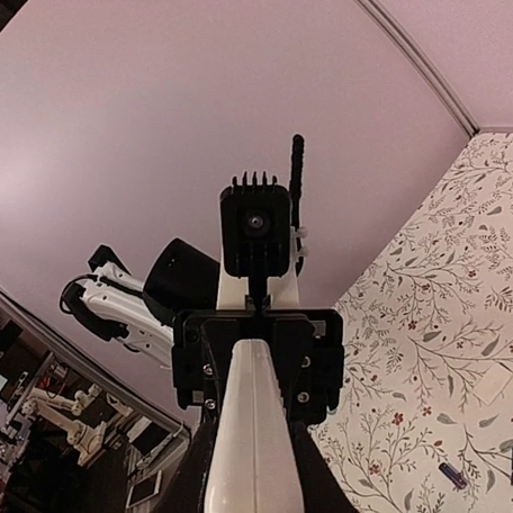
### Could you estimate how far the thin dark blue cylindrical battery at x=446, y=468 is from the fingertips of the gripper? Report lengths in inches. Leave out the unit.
15.6

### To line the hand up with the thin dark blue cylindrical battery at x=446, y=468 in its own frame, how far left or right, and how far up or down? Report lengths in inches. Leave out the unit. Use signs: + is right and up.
[8.9, -11.5]

